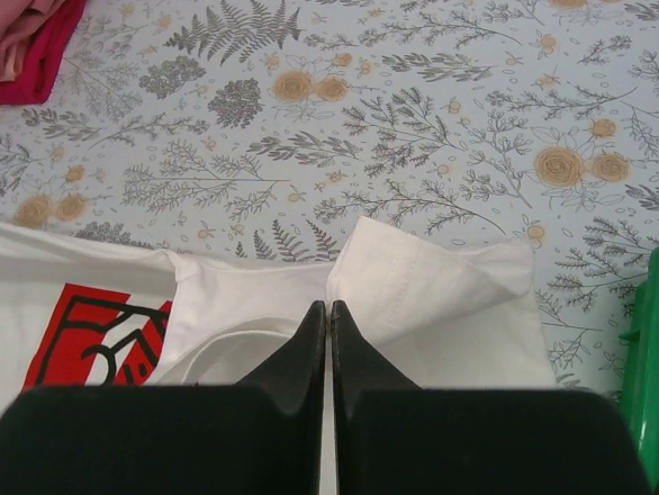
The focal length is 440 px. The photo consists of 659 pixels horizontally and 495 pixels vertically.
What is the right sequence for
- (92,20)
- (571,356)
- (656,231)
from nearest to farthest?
(571,356), (656,231), (92,20)

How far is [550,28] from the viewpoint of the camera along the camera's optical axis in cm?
43.0

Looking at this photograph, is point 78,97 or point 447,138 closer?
point 447,138

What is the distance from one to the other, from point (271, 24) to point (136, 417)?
1.723ft

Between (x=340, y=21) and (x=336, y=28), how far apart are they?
0.01m

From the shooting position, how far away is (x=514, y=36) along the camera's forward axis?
43.3cm

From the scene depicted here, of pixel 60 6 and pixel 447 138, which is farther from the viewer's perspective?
pixel 60 6

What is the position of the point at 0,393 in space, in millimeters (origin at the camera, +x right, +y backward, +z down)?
(-280, -372, 124)

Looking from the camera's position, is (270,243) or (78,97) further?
(78,97)

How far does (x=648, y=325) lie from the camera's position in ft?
0.86

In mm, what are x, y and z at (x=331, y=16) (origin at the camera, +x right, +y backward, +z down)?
(2, -479, -250)

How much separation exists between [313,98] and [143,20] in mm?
248

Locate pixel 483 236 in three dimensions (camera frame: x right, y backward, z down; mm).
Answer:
(126, -361, -9)

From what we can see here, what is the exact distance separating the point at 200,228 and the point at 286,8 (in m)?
0.27

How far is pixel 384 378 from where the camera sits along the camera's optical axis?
82 millimetres

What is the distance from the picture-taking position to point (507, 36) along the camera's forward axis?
43.4cm

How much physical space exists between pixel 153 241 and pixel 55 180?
140mm

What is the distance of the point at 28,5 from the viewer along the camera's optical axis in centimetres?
47.0

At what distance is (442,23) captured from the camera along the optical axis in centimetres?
45.2

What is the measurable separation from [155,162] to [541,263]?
0.37 metres

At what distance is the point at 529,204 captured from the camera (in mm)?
366

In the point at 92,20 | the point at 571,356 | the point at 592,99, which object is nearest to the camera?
the point at 571,356

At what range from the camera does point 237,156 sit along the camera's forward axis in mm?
427
